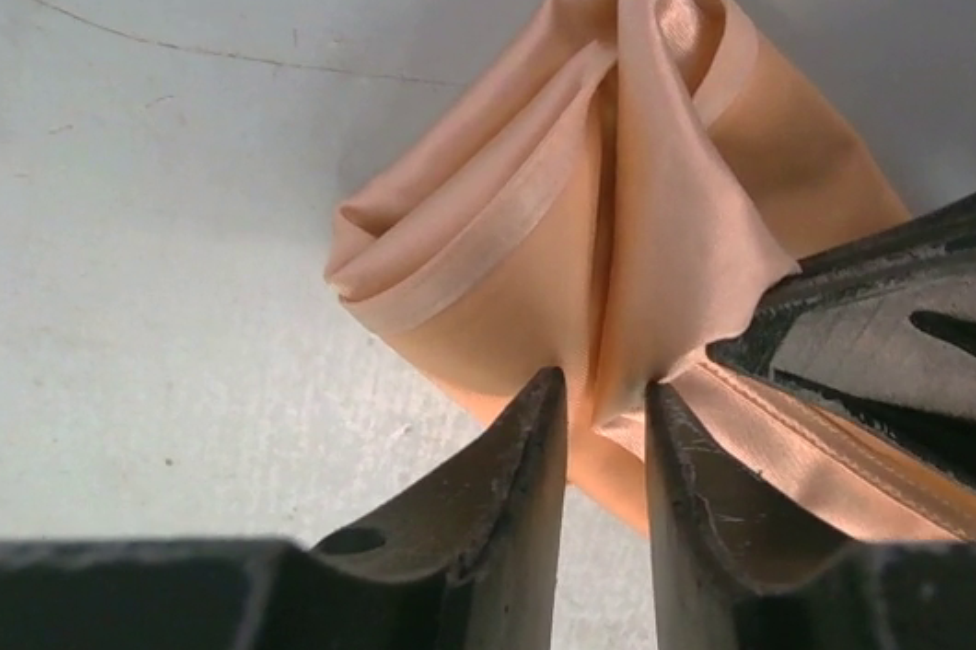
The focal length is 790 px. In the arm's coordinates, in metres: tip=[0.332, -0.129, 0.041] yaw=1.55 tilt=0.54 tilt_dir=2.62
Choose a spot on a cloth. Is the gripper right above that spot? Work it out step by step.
Cloth: pixel (573, 238)
Spot straight below the gripper: (584, 374)
Error right in the picture ≈ -0.003 m
Error up in the picture ≈ 0.030 m
Picture right, in the arm's axes = (cos(yaw), sin(yaw)) = (cos(1.55), sin(1.55)) = (0.021, 1.000)
Picture up, in the arm's axes = (-sin(yaw), cos(yaw)) = (-1.000, 0.021)
Move = error right * picture right + error up * picture up = -0.003 * (0.021, 1.000) + 0.030 * (-1.000, 0.021) = (-0.030, -0.002) m
Target = tip + move = (0.332, -0.129) + (-0.030, -0.002) = (0.302, -0.131) m
Distance to move = sqrt((-0.030)^2 + (-0.002)^2) = 0.030 m
Lined up (within 0.02 m)? 0.030 >= 0.02, so no
